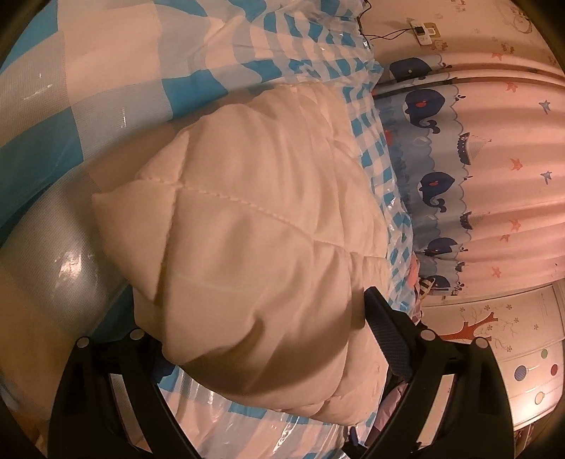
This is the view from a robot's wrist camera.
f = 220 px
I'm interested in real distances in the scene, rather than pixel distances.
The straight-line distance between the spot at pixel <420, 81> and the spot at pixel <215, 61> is 1003 mm.
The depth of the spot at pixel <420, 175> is 938 mm.
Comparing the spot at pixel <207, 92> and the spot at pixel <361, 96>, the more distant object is the spot at pixel <361, 96>.
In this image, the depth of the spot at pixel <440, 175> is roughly 886 mm.
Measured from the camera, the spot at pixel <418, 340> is 62 mm away.
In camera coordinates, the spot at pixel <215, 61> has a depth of 109 mm.
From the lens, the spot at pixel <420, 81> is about 635 mm away.
